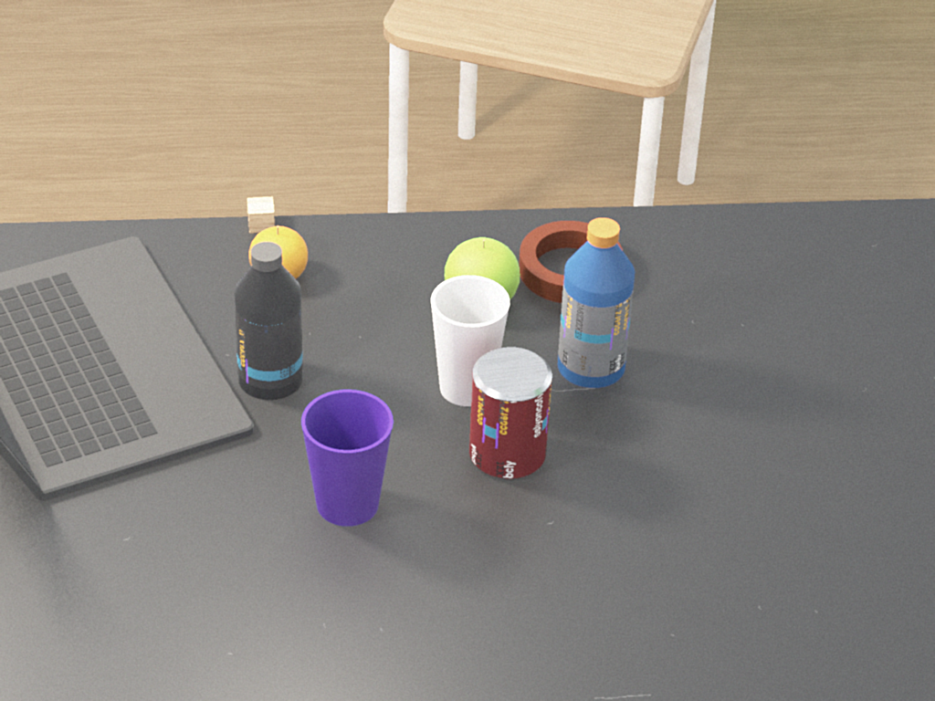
The can near (509, 413) is how far from the cube near (260, 214) (metres)? Roughly is fine. Return JSON. -> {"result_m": 0.5}
What's the 3D distance the point at (143, 309) to the cup near (347, 454) (metres)? Roughly is fine. Return JSON. -> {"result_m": 0.4}
Depth to the point at (320, 474), please. Measure in metres. Roughly is fine. Return JSON. -> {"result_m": 2.1}
What's the distance between the point at (294, 207) and the point at (320, 474) (metres)? Roughly is fine. Return JSON. -> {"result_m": 1.7}
In this picture, how far from the camera is the can near (509, 413) (metres)? Roughly is fine. Return JSON. -> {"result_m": 2.2}
